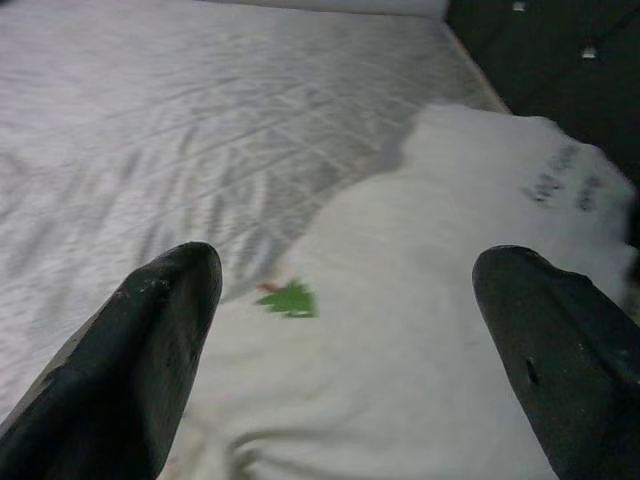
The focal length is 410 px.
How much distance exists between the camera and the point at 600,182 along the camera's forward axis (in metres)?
0.448

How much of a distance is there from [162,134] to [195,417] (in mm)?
549

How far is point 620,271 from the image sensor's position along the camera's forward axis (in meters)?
0.382

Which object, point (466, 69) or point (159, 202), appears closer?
point (159, 202)

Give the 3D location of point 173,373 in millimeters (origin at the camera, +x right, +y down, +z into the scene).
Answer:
(-27, 24, 73)

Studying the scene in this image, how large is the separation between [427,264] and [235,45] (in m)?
0.875

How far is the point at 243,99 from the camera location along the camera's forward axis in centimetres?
80.9

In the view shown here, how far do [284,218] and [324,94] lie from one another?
0.389 meters

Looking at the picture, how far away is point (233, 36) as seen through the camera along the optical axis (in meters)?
1.020

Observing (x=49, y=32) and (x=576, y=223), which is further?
(x=49, y=32)

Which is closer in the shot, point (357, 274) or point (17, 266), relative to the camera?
point (357, 274)

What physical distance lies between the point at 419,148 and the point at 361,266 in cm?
21.1

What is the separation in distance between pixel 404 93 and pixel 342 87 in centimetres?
13.6

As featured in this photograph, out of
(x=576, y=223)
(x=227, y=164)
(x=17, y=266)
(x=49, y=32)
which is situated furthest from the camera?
(x=49, y=32)

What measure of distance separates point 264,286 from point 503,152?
30.0 cm

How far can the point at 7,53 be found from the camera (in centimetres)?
87.2

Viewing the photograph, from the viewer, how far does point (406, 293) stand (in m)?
0.309

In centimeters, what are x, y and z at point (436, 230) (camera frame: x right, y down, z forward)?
(9.6, -0.9, 35.0)

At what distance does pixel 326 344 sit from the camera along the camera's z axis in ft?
0.957

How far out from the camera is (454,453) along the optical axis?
0.248 meters

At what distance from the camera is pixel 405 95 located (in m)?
0.878

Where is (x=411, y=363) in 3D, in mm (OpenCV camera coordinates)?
(59, 84, 278)

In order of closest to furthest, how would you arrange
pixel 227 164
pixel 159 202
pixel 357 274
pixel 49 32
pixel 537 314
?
pixel 537 314 < pixel 357 274 < pixel 159 202 < pixel 227 164 < pixel 49 32
